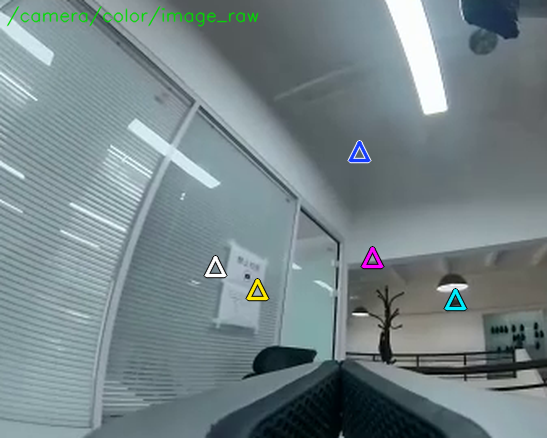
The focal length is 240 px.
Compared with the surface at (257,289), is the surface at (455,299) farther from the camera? Yes
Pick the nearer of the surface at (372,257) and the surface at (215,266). surface at (215,266)
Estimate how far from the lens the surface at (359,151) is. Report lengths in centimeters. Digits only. 273
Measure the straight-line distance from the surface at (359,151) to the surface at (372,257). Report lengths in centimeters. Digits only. 126
